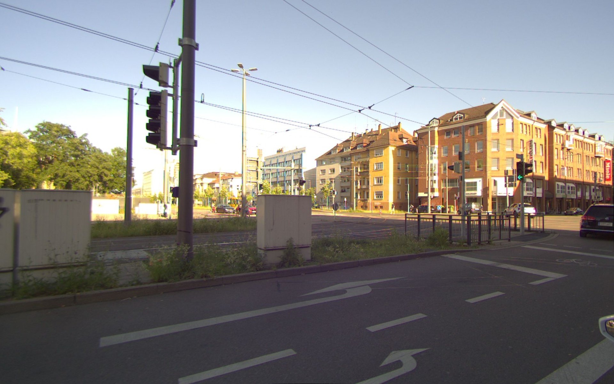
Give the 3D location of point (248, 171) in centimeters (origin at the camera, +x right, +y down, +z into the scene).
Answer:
(-641, -229, 3337)

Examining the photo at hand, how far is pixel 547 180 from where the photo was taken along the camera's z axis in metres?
64.5

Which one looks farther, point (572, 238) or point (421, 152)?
point (421, 152)

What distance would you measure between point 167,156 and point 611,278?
127ft

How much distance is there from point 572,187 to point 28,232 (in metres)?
91.3

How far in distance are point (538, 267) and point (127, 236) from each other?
38.5ft

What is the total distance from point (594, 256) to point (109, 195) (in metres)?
49.6

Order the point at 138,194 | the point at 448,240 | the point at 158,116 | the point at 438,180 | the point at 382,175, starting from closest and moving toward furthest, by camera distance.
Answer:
the point at 158,116 → the point at 448,240 → the point at 138,194 → the point at 438,180 → the point at 382,175

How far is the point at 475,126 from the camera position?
58.8 m

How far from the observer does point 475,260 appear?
23.5 ft

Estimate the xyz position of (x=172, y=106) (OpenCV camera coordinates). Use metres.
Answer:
(-2.94, -1.81, 6.74)

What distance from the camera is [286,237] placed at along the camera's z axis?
21.8 feet

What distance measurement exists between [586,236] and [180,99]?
50.1 feet

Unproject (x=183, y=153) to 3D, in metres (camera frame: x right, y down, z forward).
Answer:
(-2.30, -0.72, 5.76)

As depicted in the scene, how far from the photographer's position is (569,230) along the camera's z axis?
14765mm

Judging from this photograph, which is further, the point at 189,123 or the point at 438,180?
the point at 438,180

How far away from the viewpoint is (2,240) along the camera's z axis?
14.0ft

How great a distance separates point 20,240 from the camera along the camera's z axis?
4.37 meters

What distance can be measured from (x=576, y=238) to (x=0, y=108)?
227 feet

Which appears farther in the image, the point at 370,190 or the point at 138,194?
the point at 370,190

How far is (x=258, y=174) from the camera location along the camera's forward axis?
3387cm

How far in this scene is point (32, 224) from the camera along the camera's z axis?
4447mm

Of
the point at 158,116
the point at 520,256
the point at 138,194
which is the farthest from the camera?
the point at 138,194
